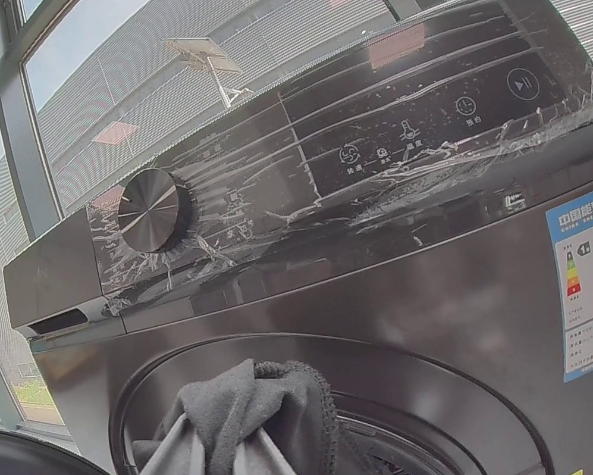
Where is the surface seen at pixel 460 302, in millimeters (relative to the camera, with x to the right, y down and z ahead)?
(97, 36, 175)

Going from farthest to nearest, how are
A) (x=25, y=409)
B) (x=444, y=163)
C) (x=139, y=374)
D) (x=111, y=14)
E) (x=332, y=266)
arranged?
(x=25, y=409) > (x=111, y=14) > (x=139, y=374) > (x=332, y=266) > (x=444, y=163)

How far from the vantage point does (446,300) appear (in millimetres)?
177

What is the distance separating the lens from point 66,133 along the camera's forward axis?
3.450 feet

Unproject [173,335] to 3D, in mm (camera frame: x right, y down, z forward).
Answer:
(-93, 77, 220)

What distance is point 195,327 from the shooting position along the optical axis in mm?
214

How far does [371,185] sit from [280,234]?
0.06 metres

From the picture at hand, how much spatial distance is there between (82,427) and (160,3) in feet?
4.16

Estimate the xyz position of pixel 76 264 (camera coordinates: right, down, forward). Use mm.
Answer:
(-197, 24, 233)

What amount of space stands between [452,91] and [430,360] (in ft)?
0.51

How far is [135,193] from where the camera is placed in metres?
0.20

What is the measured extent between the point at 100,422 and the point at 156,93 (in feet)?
3.30

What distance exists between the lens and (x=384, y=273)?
18.1 cm

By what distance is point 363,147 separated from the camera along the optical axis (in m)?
0.17

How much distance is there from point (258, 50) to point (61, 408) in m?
0.97

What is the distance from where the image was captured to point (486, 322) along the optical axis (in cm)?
17.4

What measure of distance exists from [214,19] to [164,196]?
0.96 meters

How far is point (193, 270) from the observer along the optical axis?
0.20 m

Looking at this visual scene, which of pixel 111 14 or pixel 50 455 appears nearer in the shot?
pixel 50 455

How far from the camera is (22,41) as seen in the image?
957mm

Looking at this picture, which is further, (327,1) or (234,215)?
(327,1)

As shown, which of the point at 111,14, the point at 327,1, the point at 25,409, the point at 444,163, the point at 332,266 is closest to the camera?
the point at 444,163

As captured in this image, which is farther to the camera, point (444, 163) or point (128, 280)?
point (128, 280)
